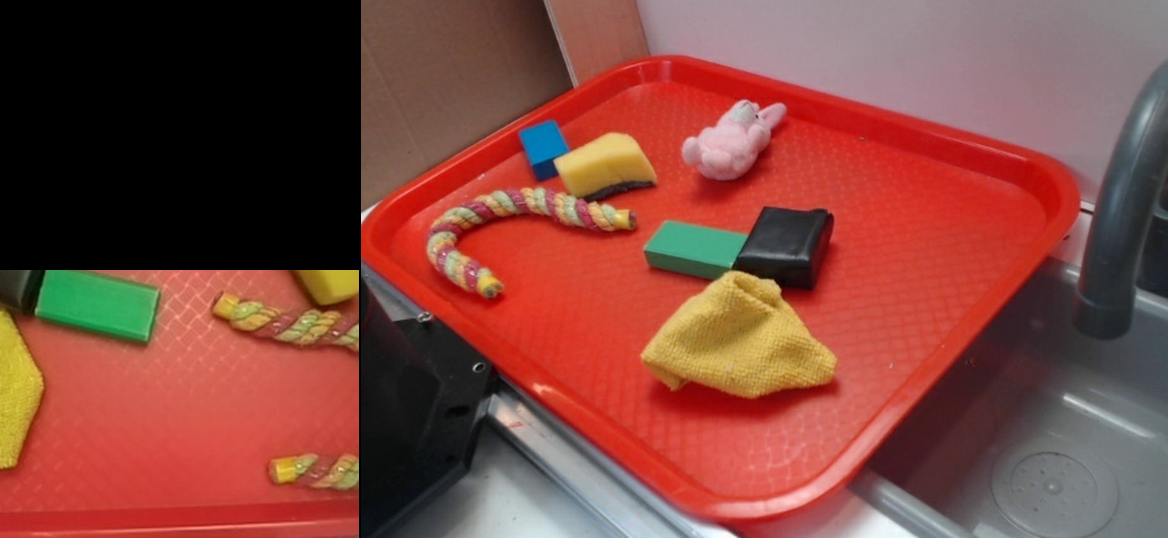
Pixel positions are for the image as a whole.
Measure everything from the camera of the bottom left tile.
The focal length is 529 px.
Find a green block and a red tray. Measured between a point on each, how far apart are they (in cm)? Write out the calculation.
Green block: at (96, 305), depth: about 26.9 cm
Red tray: at (174, 489), depth: about 27.7 cm
Offset across the image: about 10.3 cm
Depth offset = 27.7 - 26.9 = 0.8 cm
Straight-line distance = sqrt(offset across the image^2 + depth offset^2) = sqrt(10.3^2 + 0.8^2) = 10.3 cm
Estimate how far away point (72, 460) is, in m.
0.276
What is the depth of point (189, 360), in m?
0.282
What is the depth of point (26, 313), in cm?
26.9
